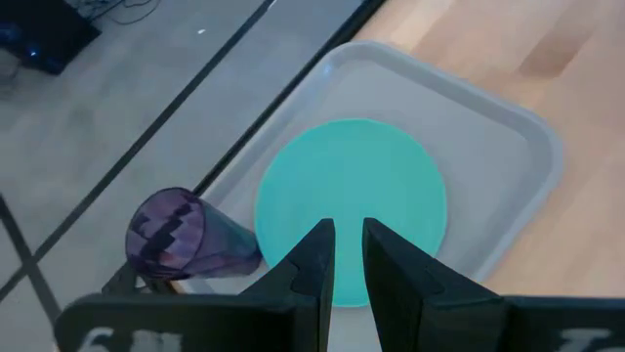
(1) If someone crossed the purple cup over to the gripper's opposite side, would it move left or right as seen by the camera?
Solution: right
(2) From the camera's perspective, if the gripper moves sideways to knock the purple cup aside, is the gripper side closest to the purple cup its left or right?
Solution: left
